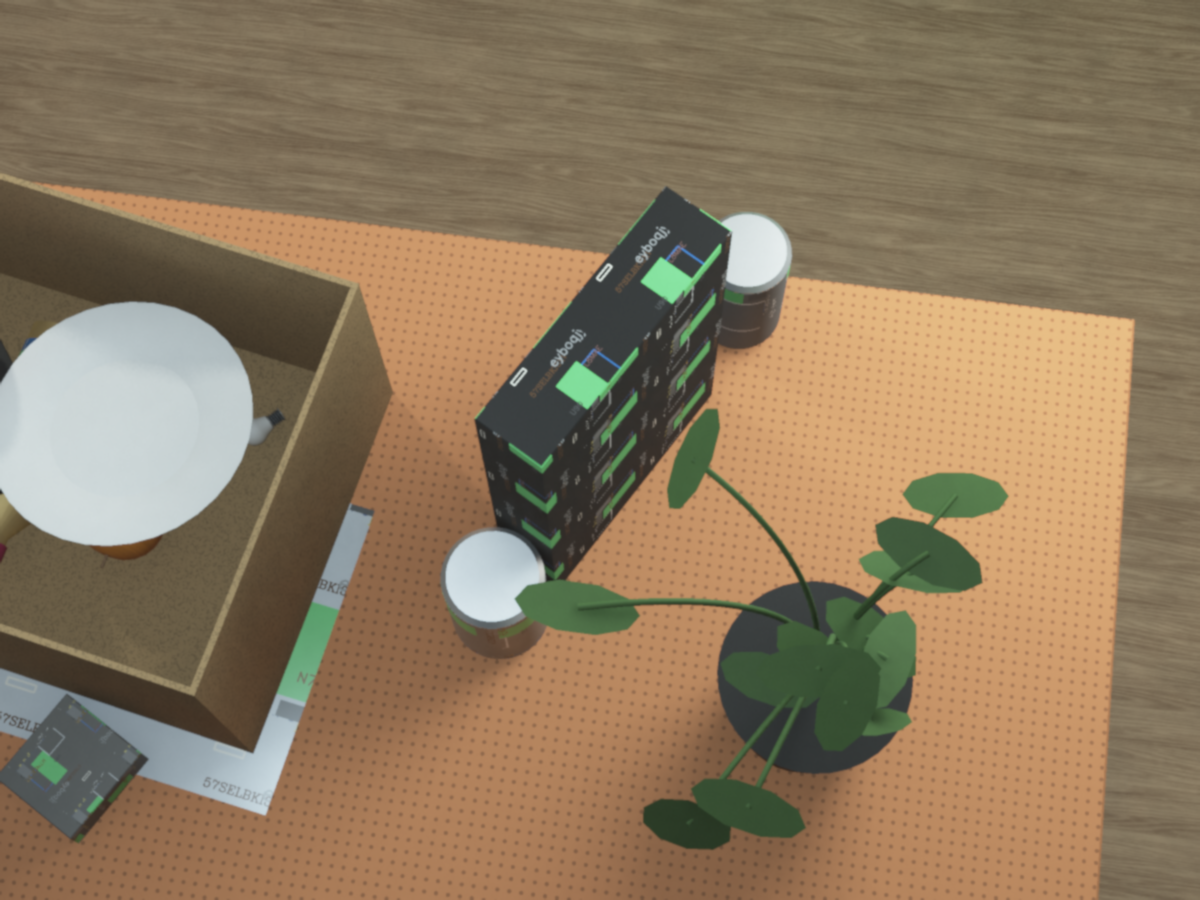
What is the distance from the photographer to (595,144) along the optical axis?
8.478 feet

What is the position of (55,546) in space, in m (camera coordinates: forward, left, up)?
(1.554, 0.417, -0.074)

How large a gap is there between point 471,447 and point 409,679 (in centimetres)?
18.8

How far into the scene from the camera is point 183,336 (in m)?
1.443

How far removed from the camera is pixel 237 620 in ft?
4.408

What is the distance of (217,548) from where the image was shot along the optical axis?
5.091 feet

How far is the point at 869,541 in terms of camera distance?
1.552 m

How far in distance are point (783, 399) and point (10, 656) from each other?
61.0cm

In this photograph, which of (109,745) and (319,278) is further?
(109,745)

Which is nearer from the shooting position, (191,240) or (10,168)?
(191,240)

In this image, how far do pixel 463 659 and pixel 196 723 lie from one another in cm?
20.6

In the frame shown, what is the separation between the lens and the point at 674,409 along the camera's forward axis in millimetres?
1495

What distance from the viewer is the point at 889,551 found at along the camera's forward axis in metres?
1.207

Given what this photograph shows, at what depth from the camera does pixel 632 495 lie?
1.564m

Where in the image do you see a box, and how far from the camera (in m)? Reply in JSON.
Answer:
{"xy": [72, 768], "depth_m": 1.477}

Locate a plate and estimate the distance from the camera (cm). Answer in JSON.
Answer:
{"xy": [122, 423], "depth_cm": 142.7}

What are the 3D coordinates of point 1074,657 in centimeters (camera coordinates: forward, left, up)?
(152.3, -35.6, -15.6)

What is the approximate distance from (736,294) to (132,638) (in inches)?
20.56
